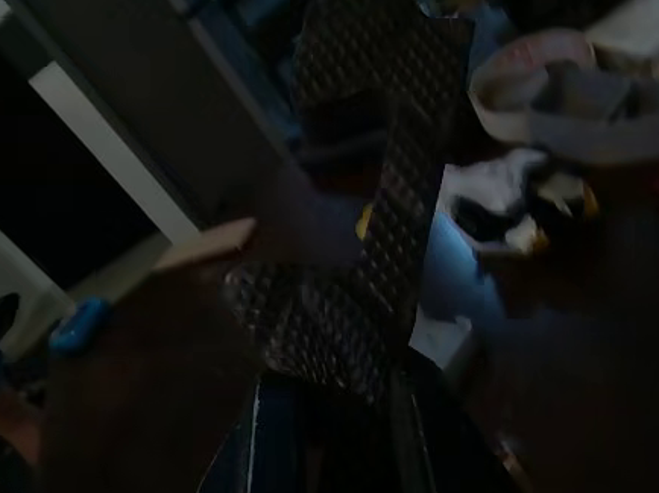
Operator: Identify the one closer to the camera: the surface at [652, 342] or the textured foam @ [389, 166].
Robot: Should be the textured foam @ [389, 166].
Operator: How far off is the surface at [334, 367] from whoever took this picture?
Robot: Somewhere near 9.4 centimetres.
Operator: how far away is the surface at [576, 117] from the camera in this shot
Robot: It's 37.9 centimetres away.
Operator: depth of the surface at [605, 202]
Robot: About 34.3 centimetres from the camera.
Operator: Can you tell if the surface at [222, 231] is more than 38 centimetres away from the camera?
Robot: yes
